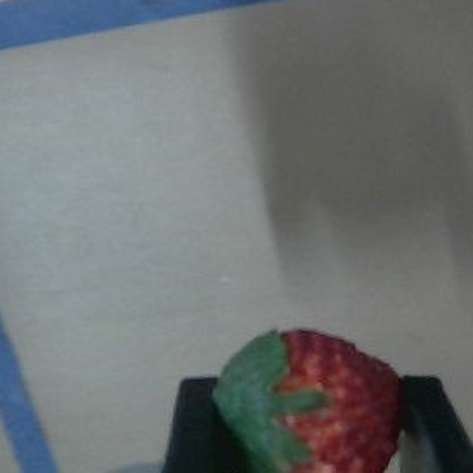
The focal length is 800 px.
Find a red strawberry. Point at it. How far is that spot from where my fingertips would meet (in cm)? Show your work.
Where the fingertips would meet: pixel (309, 427), depth ≈ 16.0 cm
Red strawberry: pixel (309, 404), depth ≈ 13.3 cm
Forward = object depth - fingertip depth = 13.3 - 16.0 = -2.7 cm
Right of the fingertips ≈ -0.2 cm
Down from the fingertips ≈ -1.4 cm
Total distance = √(forward² + right² + down²) = √((-2.7)² + (-0.2)² + (-1.4)²) = 3.0 cm
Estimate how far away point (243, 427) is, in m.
0.136
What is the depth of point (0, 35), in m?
0.167
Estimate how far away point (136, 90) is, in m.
0.171
